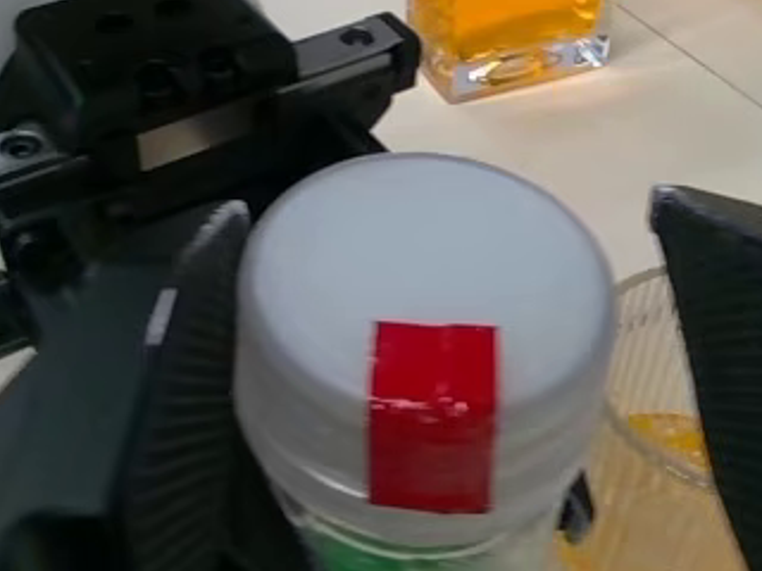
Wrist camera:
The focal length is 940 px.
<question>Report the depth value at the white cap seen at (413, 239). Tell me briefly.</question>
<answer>The white cap seen at (413, 239) appears at a camera distance of 9.3 centimetres.</answer>
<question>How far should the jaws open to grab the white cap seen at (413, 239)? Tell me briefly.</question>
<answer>The white cap seen at (413, 239) has a width of 3.4 centimetres.</answer>
